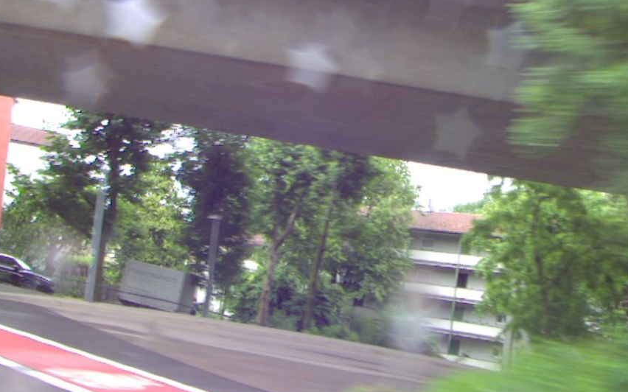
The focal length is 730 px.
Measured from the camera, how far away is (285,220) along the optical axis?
4337 cm

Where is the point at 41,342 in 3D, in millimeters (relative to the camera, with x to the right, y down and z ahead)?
(-4401, 2269, 11397)

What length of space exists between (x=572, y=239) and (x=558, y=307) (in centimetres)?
582

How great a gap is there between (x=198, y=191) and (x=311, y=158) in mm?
8439

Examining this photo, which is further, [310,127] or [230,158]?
[230,158]

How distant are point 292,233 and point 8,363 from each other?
117 feet

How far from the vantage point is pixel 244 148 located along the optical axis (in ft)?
115

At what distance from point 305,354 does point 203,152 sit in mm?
18794

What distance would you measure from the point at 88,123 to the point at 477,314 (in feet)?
122

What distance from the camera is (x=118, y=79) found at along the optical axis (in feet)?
76.7

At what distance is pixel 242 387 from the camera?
1027cm

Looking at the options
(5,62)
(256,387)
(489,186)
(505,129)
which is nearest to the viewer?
(256,387)

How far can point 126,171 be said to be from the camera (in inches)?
1457

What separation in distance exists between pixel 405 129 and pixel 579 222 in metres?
16.6

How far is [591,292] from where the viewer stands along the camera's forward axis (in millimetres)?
47452

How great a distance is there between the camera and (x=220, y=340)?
17.6 meters

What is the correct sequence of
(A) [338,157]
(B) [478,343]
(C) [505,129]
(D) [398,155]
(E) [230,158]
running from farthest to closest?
(B) [478,343]
(A) [338,157]
(E) [230,158]
(D) [398,155]
(C) [505,129]

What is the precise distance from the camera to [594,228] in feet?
123

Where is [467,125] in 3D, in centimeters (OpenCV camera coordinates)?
(500, -217, 2439)

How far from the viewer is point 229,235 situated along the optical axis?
115 ft

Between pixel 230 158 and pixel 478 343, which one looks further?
pixel 478 343

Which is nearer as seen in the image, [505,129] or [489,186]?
[505,129]

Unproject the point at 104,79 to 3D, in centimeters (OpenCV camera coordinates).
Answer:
(-677, -359, 2352)
